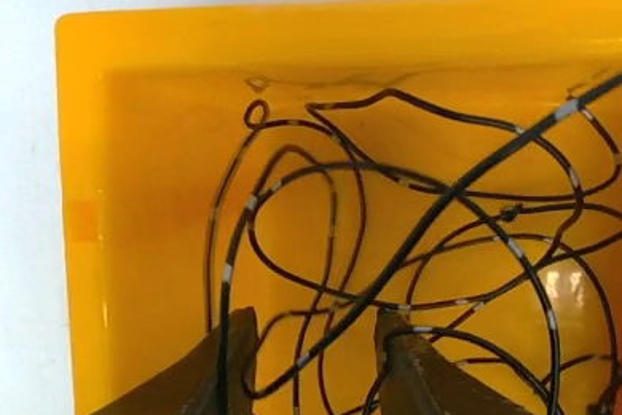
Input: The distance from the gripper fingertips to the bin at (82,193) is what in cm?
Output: Approximately 6.3 centimetres.
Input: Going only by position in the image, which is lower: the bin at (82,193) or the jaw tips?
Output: The jaw tips.
